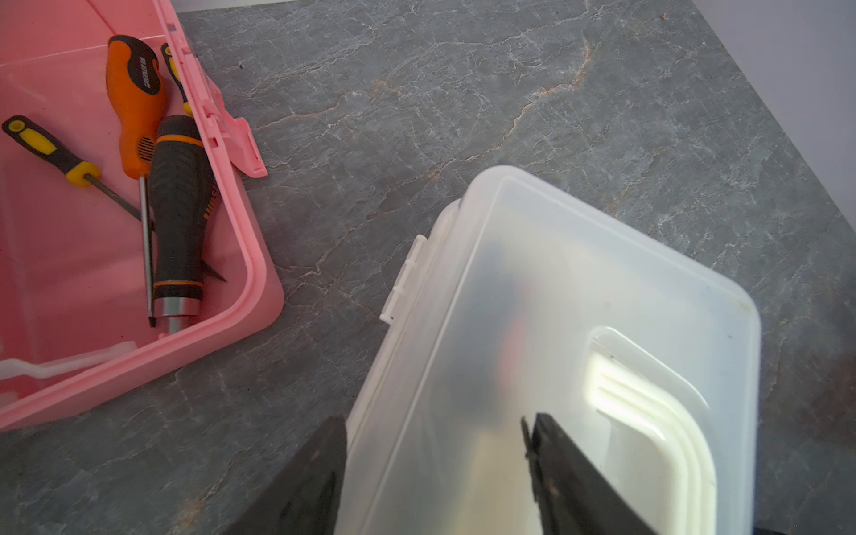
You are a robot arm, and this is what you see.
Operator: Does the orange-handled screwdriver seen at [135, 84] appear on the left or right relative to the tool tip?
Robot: left
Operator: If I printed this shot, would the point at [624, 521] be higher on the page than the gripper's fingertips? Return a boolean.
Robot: False
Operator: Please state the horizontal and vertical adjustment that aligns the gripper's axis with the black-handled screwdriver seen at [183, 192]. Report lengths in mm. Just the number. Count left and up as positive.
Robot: 161, 39
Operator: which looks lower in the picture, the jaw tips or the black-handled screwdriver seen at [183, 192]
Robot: The jaw tips
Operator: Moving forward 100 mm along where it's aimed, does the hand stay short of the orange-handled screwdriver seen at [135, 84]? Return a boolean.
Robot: True
